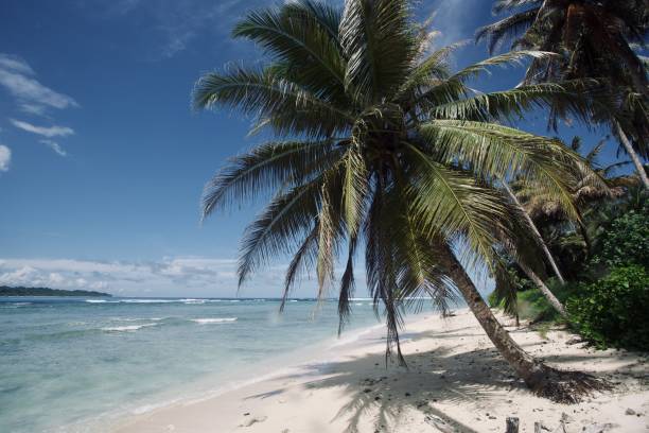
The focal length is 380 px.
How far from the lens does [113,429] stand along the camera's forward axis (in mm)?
6660

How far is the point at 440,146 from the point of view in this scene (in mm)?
5543

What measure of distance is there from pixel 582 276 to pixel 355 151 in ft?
49.1

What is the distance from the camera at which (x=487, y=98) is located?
18.3 feet

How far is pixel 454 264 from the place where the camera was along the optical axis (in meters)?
5.83

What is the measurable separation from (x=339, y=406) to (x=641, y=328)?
5.10 meters

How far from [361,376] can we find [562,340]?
486 centimetres

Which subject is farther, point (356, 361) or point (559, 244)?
point (559, 244)

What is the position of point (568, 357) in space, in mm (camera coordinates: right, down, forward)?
(4552, 2617, 7148)

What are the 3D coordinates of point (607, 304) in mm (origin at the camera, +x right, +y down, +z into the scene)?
(4975, 1540, 6758)

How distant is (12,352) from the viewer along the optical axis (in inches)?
590

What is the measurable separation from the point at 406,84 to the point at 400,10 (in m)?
1.02

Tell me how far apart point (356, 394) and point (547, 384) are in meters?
3.14

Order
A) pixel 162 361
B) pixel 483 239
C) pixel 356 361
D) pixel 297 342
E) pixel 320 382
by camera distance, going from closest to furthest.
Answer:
pixel 483 239
pixel 320 382
pixel 356 361
pixel 162 361
pixel 297 342

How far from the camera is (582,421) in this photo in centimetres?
446

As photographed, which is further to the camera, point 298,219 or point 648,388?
point 298,219

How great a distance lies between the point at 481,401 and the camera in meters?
5.44

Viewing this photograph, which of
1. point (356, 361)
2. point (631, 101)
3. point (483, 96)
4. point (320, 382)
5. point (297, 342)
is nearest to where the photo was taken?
point (483, 96)

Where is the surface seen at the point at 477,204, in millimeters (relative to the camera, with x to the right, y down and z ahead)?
(1924, -153, 4820)

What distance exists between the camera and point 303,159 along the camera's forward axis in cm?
660

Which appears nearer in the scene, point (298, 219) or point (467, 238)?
point (467, 238)

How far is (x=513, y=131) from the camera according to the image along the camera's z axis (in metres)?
5.06

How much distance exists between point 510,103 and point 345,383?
6079 mm
